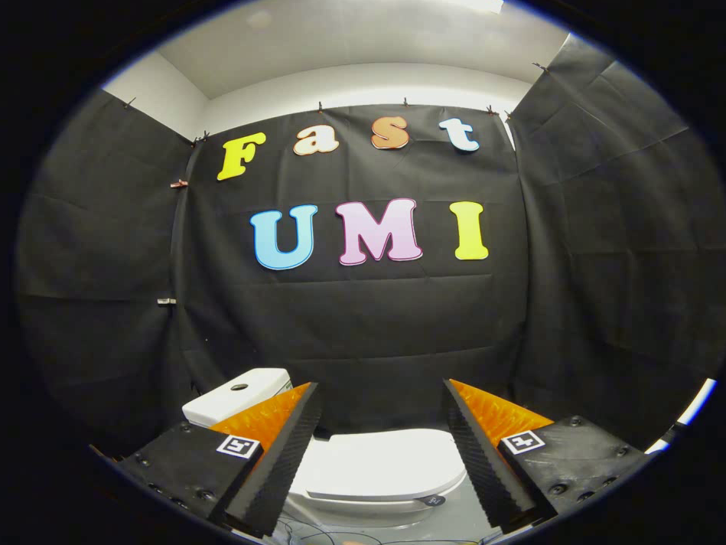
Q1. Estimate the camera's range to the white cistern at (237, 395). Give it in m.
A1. 0.431 m

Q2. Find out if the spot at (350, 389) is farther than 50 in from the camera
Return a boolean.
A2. false

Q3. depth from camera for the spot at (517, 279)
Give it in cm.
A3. 95.6 cm

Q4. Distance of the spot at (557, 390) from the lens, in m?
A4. 0.676 m

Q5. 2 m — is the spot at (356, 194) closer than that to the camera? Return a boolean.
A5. true

